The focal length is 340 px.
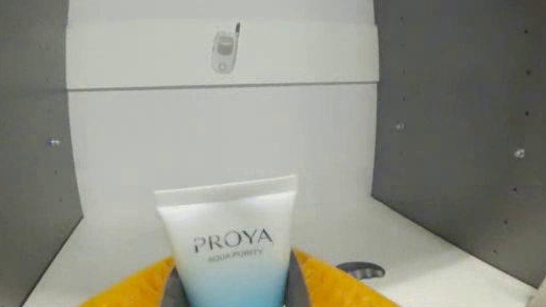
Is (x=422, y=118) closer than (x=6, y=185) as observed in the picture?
No

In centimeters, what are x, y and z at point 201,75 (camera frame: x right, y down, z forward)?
(-7.4, -9.2, 33.4)

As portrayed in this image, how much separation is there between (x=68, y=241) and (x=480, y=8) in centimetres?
45.8

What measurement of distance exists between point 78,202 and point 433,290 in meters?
0.366

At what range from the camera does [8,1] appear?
0.160 meters

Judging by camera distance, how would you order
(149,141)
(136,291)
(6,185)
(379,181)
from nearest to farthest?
(136,291) → (6,185) → (149,141) → (379,181)

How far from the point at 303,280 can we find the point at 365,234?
240mm

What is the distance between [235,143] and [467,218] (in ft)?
0.828

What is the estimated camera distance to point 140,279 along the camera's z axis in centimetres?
11.8

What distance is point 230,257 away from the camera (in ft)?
0.389

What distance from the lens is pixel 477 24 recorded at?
8.88 inches

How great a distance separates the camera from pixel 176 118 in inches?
13.32

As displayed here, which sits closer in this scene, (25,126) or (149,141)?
(25,126)

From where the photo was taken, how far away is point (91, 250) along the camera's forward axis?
0.942 feet

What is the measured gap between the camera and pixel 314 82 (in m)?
0.367

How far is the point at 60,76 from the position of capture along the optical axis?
282 millimetres

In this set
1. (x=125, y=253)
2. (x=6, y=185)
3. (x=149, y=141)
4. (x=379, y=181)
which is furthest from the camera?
(x=379, y=181)

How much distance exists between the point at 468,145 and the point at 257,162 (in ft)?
0.722

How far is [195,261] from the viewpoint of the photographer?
0.379 ft

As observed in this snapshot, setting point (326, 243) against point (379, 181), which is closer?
point (326, 243)

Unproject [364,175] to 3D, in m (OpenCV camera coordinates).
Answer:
(0.116, 0.034, 0.416)

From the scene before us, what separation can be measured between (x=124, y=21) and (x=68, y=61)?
79mm

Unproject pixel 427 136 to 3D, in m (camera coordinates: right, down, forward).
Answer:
(0.157, -0.014, 0.317)
